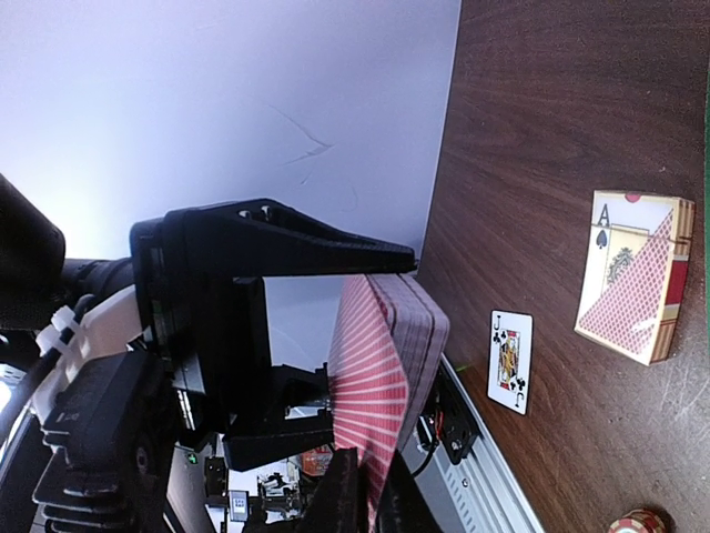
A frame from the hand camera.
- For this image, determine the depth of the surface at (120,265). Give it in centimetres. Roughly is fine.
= 15
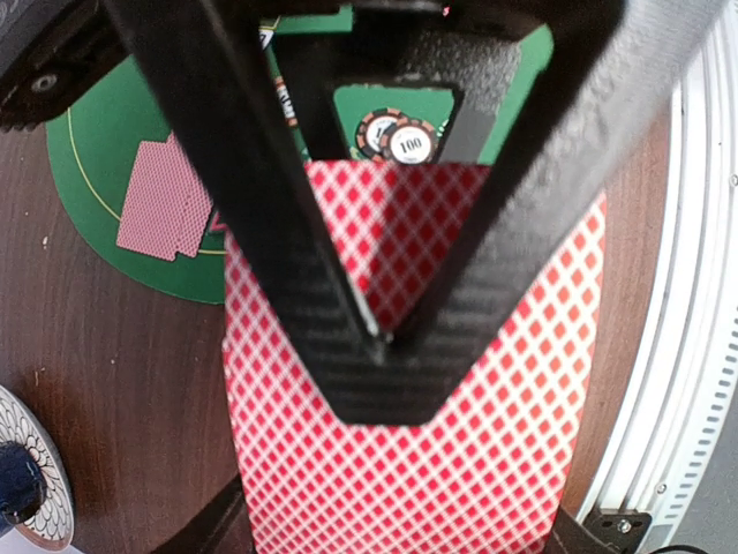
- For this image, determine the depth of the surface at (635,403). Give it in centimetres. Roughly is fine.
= 25
